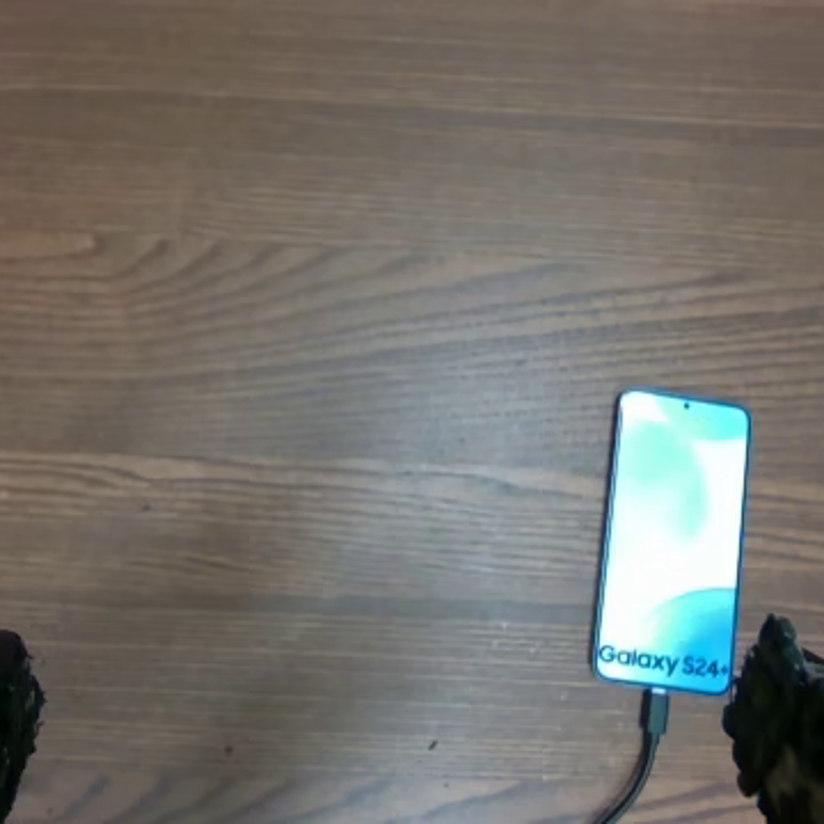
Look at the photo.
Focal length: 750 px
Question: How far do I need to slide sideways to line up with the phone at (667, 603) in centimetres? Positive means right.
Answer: 14.4

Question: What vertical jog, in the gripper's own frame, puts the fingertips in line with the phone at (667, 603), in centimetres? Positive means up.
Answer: -19.3

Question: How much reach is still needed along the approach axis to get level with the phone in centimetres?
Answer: 24.1

